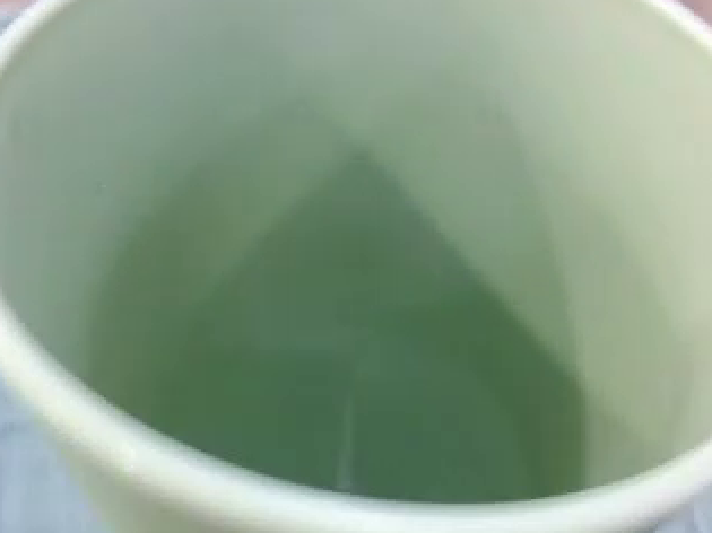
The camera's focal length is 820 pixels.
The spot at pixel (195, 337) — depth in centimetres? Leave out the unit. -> 13.0
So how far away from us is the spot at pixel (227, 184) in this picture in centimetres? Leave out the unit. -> 11.9
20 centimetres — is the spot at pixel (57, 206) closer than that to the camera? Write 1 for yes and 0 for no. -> 1
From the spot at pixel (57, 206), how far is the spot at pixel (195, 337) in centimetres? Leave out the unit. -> 4.4
